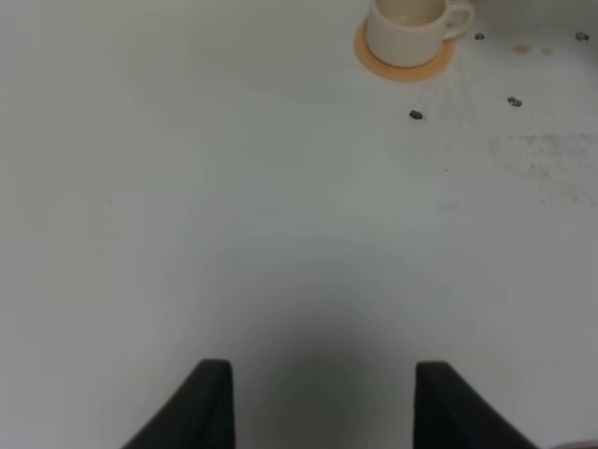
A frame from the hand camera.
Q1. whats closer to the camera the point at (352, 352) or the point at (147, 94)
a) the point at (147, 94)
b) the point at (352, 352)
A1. b) the point at (352, 352)

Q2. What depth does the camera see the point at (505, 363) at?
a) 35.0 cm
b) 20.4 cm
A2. a) 35.0 cm

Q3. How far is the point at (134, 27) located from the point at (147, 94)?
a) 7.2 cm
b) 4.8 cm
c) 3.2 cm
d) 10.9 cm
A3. a) 7.2 cm

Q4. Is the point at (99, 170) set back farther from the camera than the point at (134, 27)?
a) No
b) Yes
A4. a) No

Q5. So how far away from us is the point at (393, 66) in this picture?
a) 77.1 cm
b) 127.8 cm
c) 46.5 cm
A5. c) 46.5 cm

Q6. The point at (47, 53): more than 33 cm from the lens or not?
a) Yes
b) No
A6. a) Yes

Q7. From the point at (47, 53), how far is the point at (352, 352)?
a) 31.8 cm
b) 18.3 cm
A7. a) 31.8 cm

